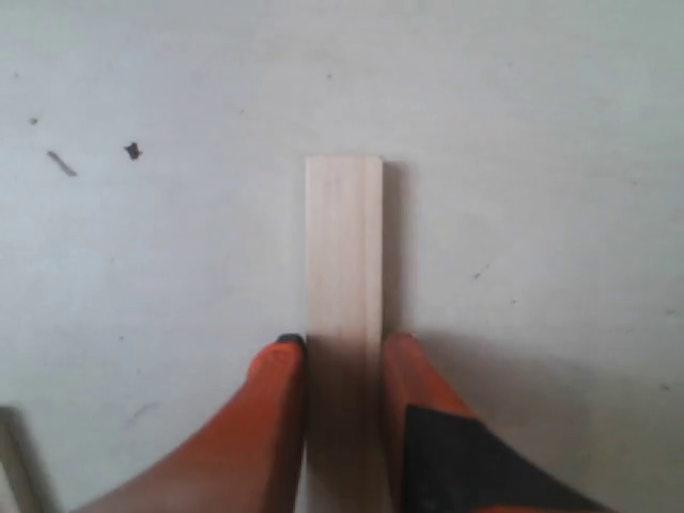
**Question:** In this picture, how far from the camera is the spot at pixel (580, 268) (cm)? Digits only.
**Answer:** 12.7

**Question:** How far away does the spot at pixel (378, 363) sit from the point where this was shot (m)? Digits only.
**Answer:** 0.105

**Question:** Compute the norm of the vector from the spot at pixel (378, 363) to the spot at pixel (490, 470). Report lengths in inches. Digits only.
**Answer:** 1.5

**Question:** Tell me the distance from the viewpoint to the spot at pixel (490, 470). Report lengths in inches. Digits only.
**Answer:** 2.7

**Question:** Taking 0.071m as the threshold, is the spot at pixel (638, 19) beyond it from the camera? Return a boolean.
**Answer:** true

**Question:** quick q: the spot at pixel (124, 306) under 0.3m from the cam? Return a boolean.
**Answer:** true

